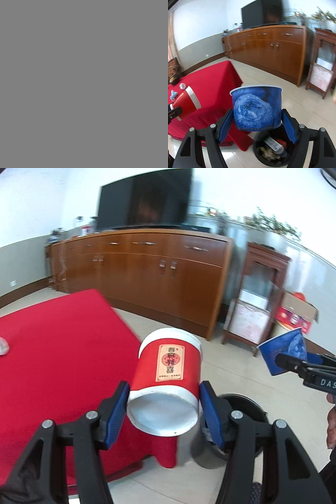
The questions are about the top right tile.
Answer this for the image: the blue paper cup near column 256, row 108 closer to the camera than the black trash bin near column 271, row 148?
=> Yes
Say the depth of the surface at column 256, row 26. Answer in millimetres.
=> Maybe 1338 millimetres.
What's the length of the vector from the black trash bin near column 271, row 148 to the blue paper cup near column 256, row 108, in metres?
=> ~0.453 metres
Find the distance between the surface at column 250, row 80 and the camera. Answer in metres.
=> Its depth is about 1.207 metres.
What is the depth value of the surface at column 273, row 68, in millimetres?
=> Roughly 1166 millimetres.
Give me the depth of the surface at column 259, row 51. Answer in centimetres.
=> About 123.6 centimetres from the camera.
